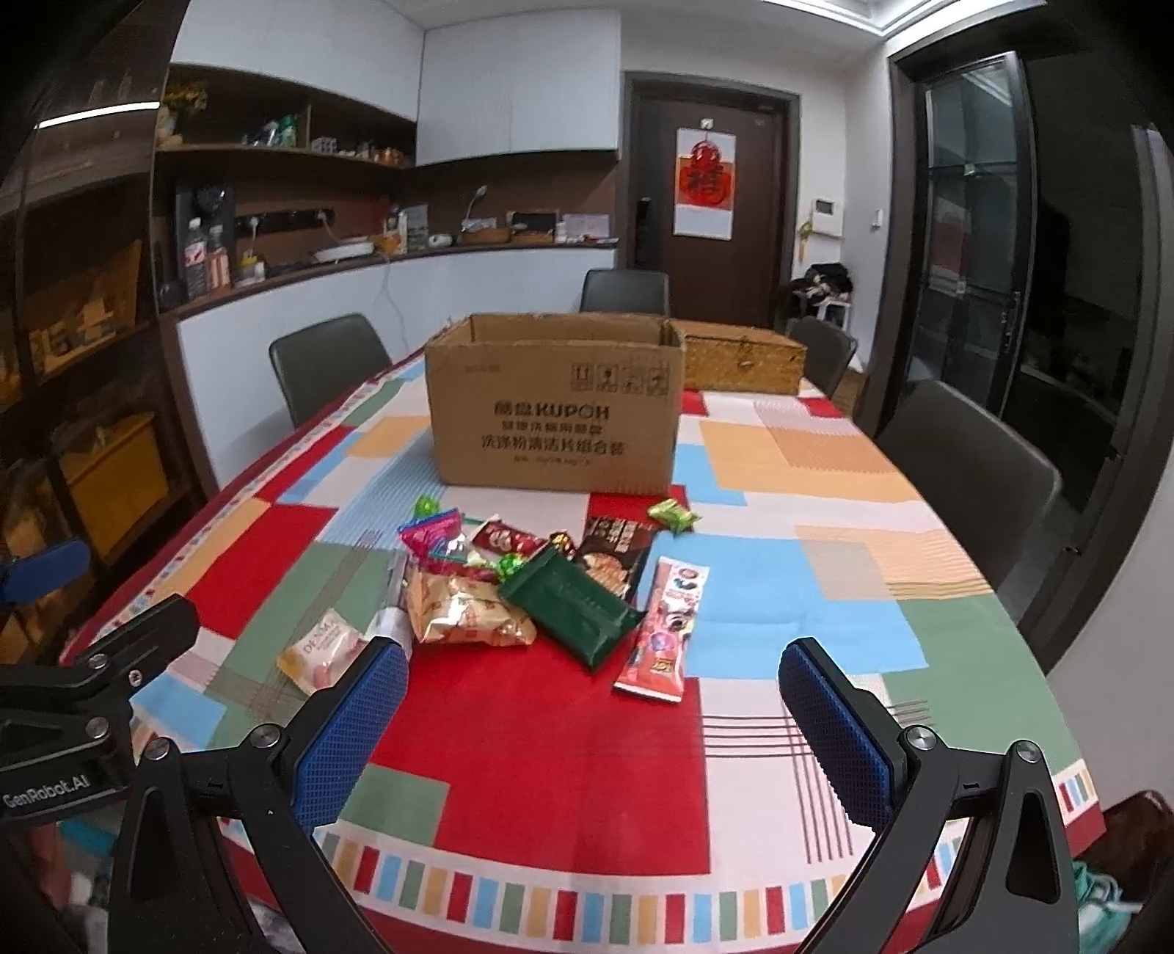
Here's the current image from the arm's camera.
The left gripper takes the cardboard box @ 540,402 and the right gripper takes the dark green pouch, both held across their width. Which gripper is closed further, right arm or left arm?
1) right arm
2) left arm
1
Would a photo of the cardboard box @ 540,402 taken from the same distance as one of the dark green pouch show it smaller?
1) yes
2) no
2
